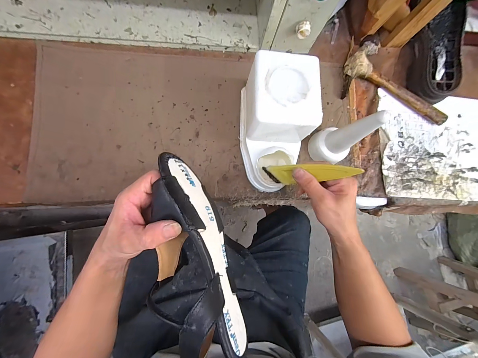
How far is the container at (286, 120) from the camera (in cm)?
34.5
